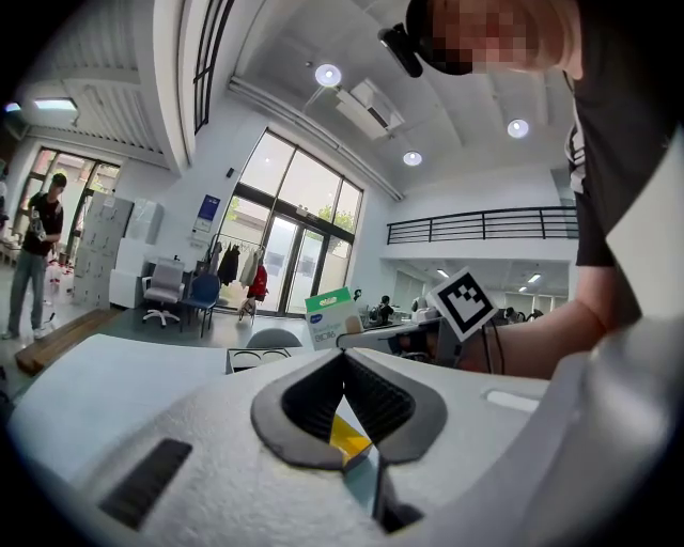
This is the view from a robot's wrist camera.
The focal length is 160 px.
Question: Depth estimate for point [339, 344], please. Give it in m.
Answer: around 0.202 m

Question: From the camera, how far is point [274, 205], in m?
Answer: around 3.415 m

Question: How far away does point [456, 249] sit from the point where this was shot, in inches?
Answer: around 149.6 in

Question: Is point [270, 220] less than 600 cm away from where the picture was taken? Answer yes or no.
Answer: yes

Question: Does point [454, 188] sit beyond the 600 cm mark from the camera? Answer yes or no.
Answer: no

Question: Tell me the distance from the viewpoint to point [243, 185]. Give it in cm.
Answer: around 291.2 cm

